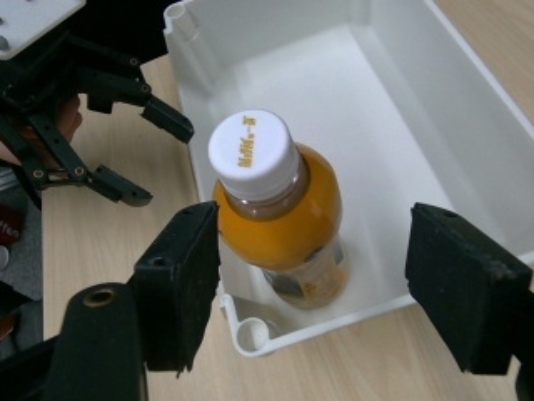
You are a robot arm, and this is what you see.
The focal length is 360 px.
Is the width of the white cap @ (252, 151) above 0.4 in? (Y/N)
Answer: Y.
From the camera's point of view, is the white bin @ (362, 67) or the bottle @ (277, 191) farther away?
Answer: It would be the white bin.
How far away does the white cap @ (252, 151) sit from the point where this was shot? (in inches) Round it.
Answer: I'd estimate 5 in.
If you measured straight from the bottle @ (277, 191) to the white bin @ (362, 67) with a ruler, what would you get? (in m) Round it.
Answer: It's about 0.27 m.
